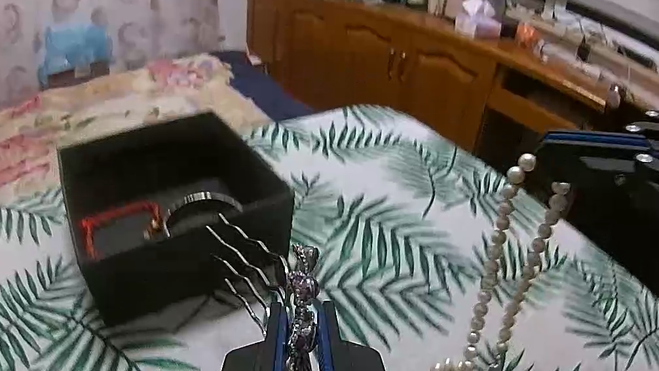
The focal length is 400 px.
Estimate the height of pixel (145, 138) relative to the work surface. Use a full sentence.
Measured up from the work surface, pixel (145, 138) is at 4.8 cm.
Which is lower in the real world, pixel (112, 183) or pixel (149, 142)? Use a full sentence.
The one that's lower is pixel (112, 183).
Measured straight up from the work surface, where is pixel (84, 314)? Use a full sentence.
Pixel (84, 314) is 0.0 cm above the work surface.
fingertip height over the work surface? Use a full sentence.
The tool tip's height over the work surface is 8.6 cm.
